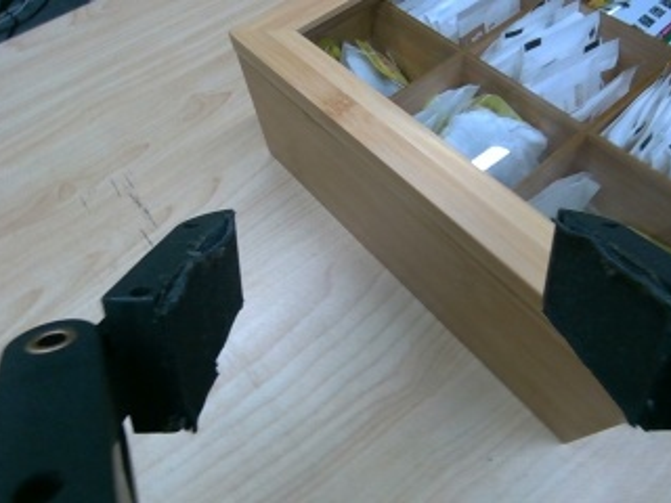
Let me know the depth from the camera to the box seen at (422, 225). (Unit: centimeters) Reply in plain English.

Seen from the camera, the box seen at (422, 225) lies at a depth of 17.5 centimeters.

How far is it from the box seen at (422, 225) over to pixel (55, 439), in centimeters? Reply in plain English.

The box seen at (422, 225) and pixel (55, 439) are 14.2 centimeters apart.

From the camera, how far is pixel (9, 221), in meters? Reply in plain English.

From where the picture was taken, pixel (9, 221) is about 0.288 meters away.

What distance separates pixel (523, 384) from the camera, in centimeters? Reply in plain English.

In this image, the depth of pixel (523, 384) is roughly 18.9 centimeters.

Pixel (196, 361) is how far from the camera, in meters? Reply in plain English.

The estimated depth of pixel (196, 361) from the camera is 0.081 meters.

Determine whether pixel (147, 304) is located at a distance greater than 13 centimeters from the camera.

No

